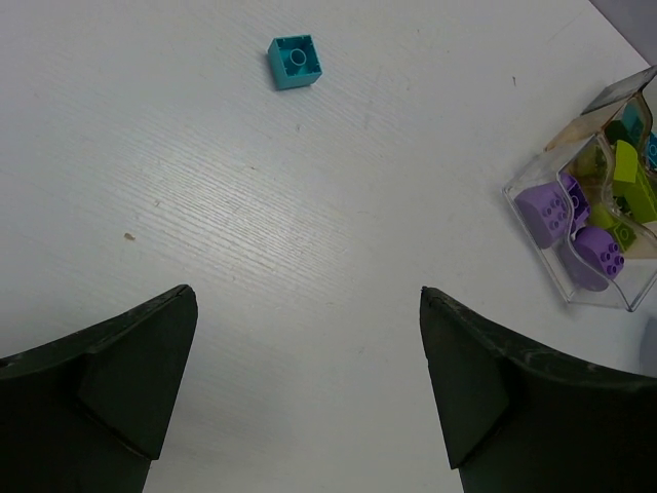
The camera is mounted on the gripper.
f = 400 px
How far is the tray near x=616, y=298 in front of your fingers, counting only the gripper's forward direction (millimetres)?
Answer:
That'd be 129 millimetres.
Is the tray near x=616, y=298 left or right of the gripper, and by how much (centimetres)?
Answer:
It's 29.1 centimetres right.
